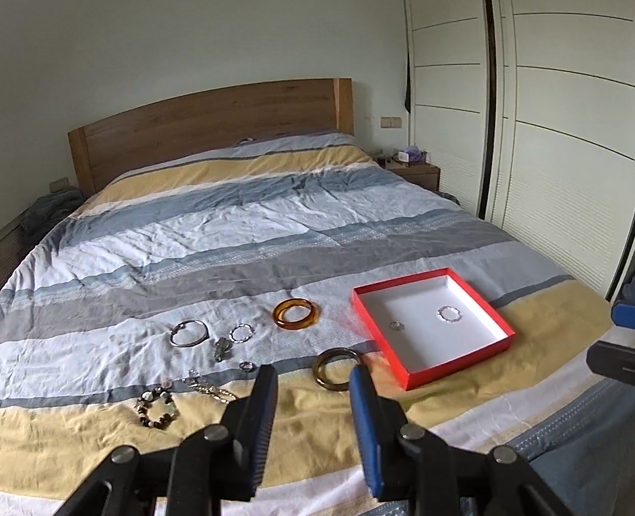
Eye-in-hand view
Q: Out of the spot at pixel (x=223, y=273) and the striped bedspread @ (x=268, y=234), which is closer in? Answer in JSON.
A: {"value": "spot at pixel (x=223, y=273)"}
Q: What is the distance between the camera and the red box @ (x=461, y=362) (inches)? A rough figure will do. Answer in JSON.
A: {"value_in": 15}
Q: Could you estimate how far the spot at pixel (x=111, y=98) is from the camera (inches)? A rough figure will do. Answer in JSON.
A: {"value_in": 57}
